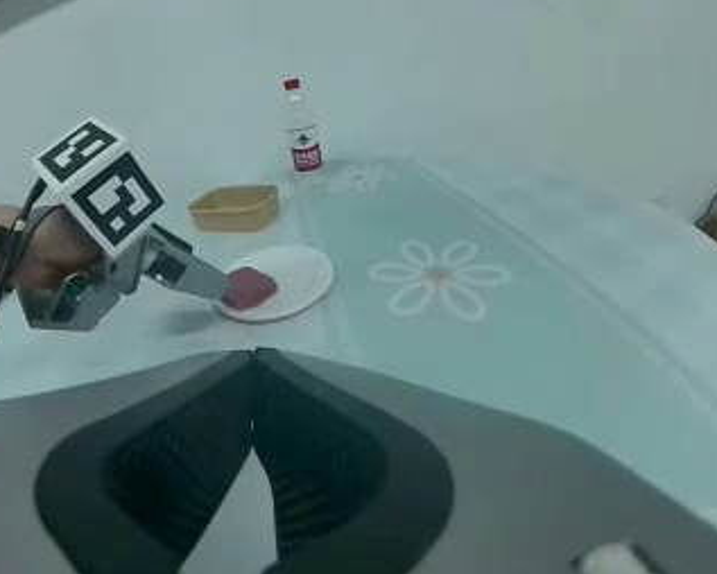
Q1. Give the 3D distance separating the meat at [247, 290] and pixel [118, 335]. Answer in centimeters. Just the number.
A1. 17

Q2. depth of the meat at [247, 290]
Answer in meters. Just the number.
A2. 0.39

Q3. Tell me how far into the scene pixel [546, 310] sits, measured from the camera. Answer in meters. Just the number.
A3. 0.34

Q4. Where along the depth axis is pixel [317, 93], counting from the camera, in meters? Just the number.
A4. 0.70

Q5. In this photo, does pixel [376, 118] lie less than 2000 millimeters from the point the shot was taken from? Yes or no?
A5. Yes

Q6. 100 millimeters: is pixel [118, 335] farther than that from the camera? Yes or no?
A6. Yes

